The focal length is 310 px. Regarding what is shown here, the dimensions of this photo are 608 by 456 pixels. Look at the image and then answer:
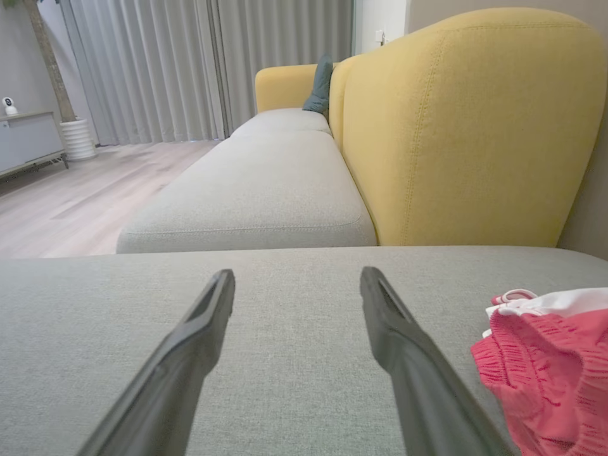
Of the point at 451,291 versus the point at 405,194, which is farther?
the point at 405,194

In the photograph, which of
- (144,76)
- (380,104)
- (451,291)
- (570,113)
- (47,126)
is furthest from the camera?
(144,76)

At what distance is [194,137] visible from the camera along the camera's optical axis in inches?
146.94

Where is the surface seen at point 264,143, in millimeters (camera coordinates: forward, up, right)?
(1247, 329, -156)

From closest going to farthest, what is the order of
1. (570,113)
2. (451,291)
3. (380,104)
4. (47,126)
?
1. (451,291)
2. (570,113)
3. (380,104)
4. (47,126)

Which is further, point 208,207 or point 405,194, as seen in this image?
point 208,207

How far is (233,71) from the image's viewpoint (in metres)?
3.465

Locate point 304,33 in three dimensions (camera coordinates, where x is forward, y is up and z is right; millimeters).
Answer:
(3328, 1989, 7)

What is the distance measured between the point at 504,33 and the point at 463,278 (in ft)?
1.155

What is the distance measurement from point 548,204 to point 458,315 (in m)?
0.367

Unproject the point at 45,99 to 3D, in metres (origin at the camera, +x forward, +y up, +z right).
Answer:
(2.883, 1.218, -2.438)

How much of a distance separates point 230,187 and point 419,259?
0.492 meters

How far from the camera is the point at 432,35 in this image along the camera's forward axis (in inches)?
19.61

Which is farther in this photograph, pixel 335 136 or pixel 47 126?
pixel 47 126

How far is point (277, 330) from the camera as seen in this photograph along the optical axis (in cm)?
28.6

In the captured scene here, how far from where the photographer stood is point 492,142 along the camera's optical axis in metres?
0.487

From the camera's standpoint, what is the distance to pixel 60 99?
113.52 inches

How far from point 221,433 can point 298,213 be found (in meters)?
0.484

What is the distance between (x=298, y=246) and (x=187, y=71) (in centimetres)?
353.9

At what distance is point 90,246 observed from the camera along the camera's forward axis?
4.339 feet

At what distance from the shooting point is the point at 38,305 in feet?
1.127

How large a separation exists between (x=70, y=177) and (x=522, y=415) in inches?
120.46

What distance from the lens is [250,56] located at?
3412 millimetres
